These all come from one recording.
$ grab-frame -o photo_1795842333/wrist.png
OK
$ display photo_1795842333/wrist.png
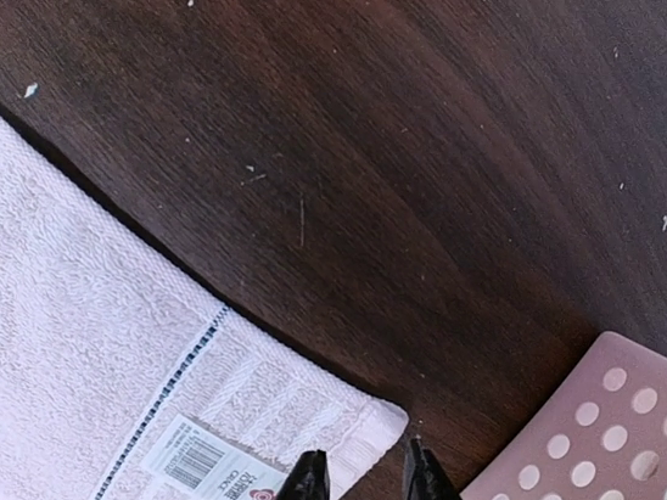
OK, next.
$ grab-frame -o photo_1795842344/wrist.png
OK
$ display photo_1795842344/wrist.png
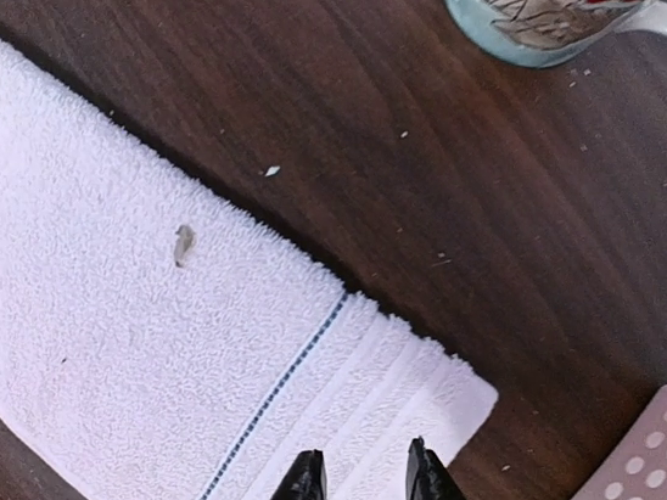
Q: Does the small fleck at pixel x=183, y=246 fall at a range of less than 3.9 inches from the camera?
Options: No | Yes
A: No
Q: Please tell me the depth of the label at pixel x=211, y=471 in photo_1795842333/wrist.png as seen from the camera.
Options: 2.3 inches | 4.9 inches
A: 4.9 inches
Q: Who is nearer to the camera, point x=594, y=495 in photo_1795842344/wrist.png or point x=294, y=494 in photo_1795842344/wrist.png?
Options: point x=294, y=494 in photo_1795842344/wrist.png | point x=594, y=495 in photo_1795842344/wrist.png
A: point x=294, y=494 in photo_1795842344/wrist.png
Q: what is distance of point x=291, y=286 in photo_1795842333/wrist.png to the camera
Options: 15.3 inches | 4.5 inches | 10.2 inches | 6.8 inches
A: 4.5 inches
